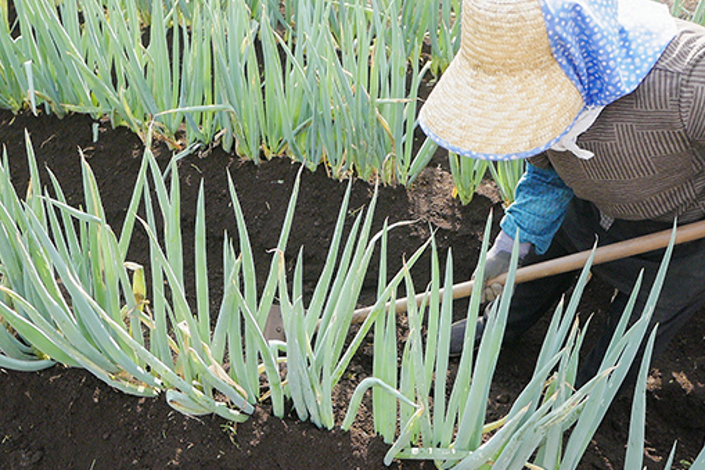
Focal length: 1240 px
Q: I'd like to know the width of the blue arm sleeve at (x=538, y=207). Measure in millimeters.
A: roughly 122 mm
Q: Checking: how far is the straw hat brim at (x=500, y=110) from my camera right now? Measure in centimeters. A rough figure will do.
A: roughly 250 cm
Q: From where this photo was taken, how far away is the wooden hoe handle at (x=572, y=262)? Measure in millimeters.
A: roughly 2988 mm
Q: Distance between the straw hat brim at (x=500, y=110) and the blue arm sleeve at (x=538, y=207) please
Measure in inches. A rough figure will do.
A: roughly 23 in
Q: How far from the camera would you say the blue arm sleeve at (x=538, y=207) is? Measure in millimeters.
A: roughly 3043 mm
